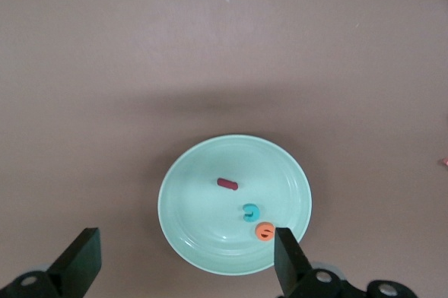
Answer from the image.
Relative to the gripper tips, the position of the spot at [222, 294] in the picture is lower.
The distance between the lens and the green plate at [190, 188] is 39.3cm.
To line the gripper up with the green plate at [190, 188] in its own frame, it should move 1.2cm to the left and 4.5cm down.
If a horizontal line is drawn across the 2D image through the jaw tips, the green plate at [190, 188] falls above it.
